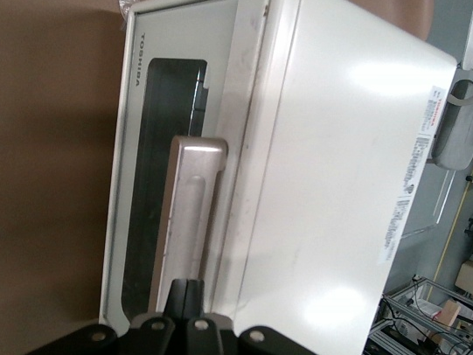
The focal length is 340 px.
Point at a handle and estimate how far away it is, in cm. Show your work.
Position in the image: (197, 158)
Opposite edges: (160, 221), (206, 228)
Size in the image = √((206 - 160)² + (228 - 221)²) = 47 px
Physical size ≈ 2.4 cm
Depth = focal length × physical size / size in the image = 340 × 2.4 / 47 = 17.4 cm
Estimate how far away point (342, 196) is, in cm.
21.8
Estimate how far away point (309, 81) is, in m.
0.170
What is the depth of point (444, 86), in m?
0.262
